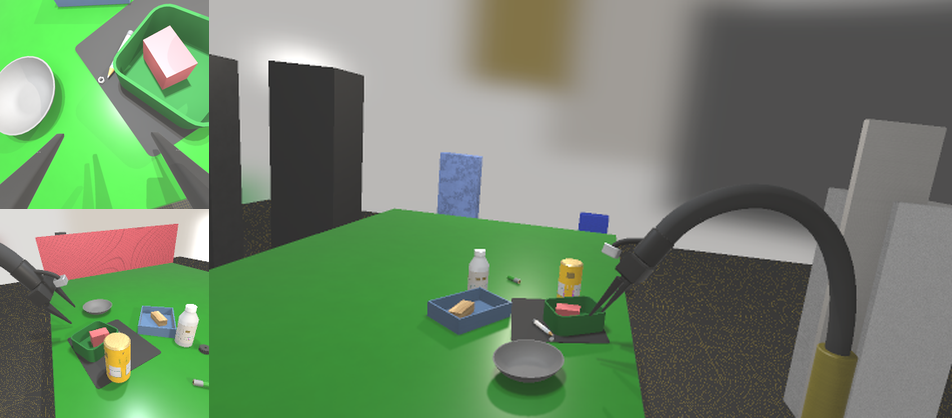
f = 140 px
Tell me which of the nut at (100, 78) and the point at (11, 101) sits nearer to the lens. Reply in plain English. The nut at (100, 78) is the nearer one.
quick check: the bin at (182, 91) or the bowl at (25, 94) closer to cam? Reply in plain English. The bin is closest.
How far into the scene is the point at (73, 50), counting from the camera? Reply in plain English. I'd say 10.7 inches.
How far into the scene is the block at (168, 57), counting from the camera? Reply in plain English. The depth is 6.6 inches.
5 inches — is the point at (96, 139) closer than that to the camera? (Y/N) N
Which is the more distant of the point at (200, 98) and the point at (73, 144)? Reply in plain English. My answer is the point at (73, 144).
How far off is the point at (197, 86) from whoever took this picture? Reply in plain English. Its depth is about 7.5 inches.
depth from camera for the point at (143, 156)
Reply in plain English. I'd say 7.7 inches.
